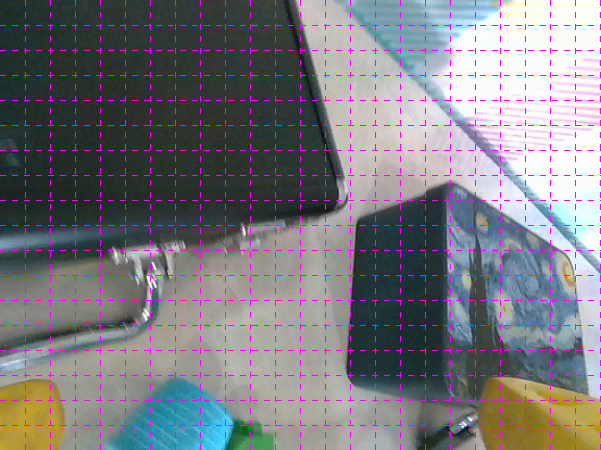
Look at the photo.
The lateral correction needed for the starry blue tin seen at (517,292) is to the right.
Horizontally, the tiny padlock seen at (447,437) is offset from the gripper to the right.
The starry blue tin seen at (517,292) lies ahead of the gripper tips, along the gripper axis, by 6.8 inches.
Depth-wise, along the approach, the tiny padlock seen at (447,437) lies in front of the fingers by 5.2 inches.
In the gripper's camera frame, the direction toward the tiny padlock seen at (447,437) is down.
